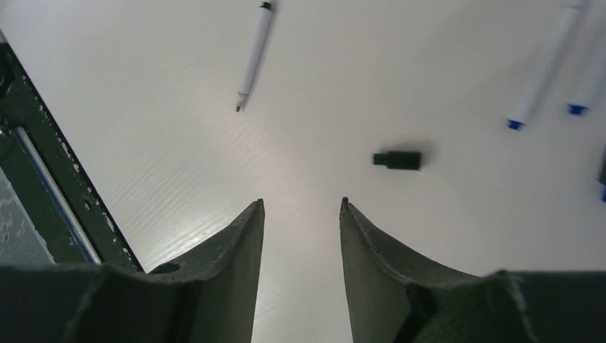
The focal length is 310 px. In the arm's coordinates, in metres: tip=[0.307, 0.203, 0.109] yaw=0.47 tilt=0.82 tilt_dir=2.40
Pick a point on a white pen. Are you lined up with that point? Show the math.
White pen: pixel (266, 14)
Spot straight below the gripper: (347, 176)
Error right in the picture ≈ -0.064 m
Error up in the picture ≈ 0.126 m
Picture right, in the arm's axes = (cos(yaw), sin(yaw)) = (cos(0.47), sin(0.47)) = (0.892, 0.453)
Picture up, in the arm's axes = (-sin(yaw), cos(yaw)) = (-0.453, 0.892)
Move = error right × picture right + error up × picture up = -0.064 × (0.892, 0.453) + 0.126 × (-0.453, 0.892) = (-0.114, 0.083) m
Goal = tip + move = (0.307, 0.203) + (-0.114, 0.083) = (0.193, 0.286) m
Length of the move = √((-0.114)² + 0.083²) = 0.141 m
Lined up (within 0.02 m)? 0.141 ≥ 0.02, so no
